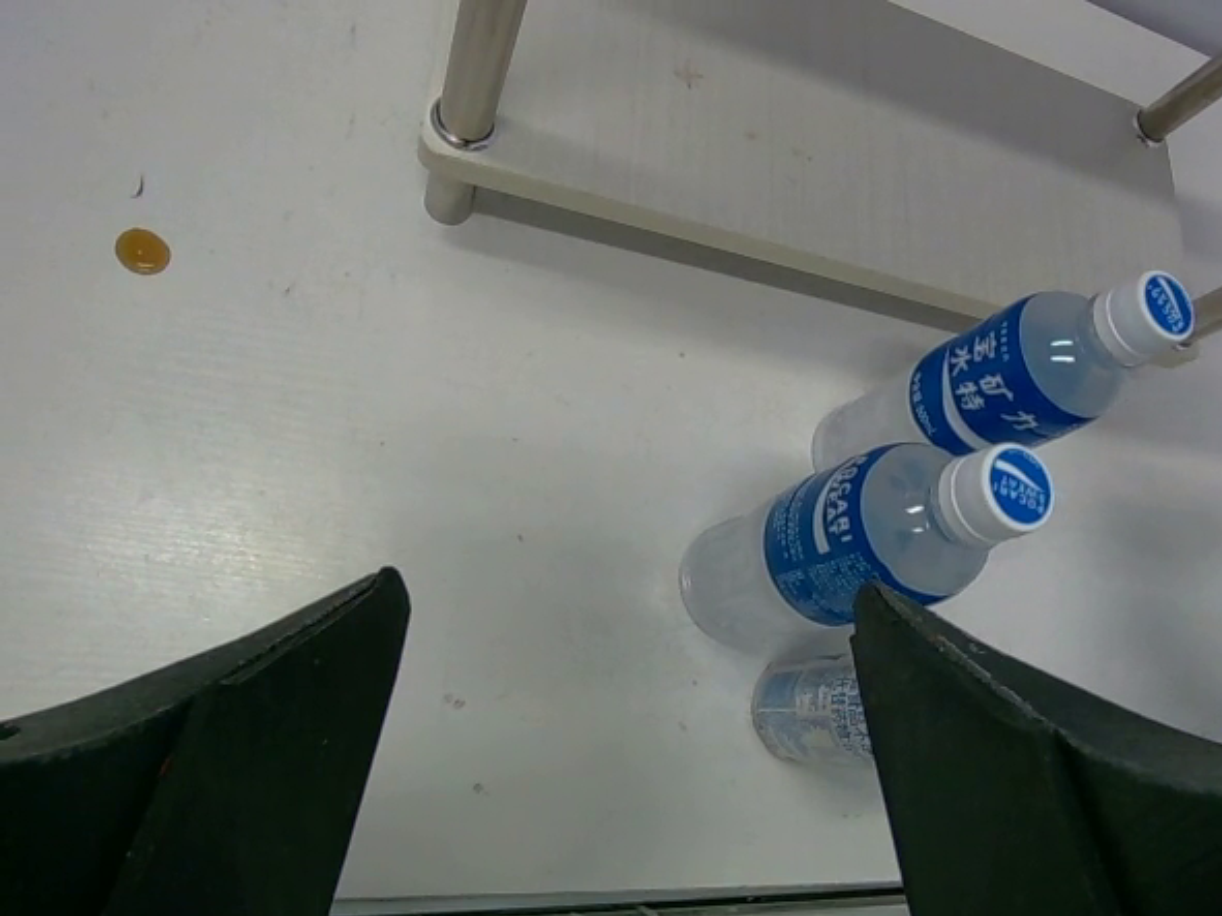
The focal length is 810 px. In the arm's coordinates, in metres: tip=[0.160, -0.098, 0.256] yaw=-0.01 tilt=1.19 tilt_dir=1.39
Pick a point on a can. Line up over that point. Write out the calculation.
Can: pixel (811, 710)
Where the gripper would land: (441, 672)
Error right in the image ~ 0.160 m
Error up in the image ~ -0.015 m
Image right, in the arm's axes = (cos(yaw), sin(yaw)) = (cos(-0.01), sin(-0.01)) = (1.000, -0.010)
Image up, in the arm's axes = (-sin(yaw), cos(yaw)) = (0.010, 1.000)
Move = error right * image right + error up * image up = 0.160 * (1.000, -0.010) + (-0.015) * (0.010, 1.000) = (0.160, -0.017) m
Goal = tip + move = (0.160, -0.098) + (0.160, -0.017) = (0.320, -0.115) m
Distance to move = sqrt(0.160**2 + (-0.017)**2) = 0.161 m
Lined up already (within 0.02 m)? 0.161 >= 0.02, so no
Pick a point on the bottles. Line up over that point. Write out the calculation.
Bottles: pixel (869, 538)
Where the gripper would land: (441, 672)
Error right in the image ~ 0.122 m
Error up in the image ~ 0.041 m
Image right, in the arm's axes = (cos(yaw), sin(yaw)) = (cos(-0.01), sin(-0.01)) = (1.000, -0.010)
Image up, in the arm's axes = (-sin(yaw), cos(yaw)) = (0.010, 1.000)
Move = error right * image right + error up * image up = 0.122 * (1.000, -0.010) + 0.041 * (0.010, 1.000) = (0.122, 0.040) m
Goal = tip + move = (0.160, -0.098) + (0.122, 0.040) = (0.282, -0.058) m
Distance to move = sqrt(0.122**2 + 0.040**2) = 0.128 m
Lined up already (within 0.02 m)? 0.128 >= 0.02, so no
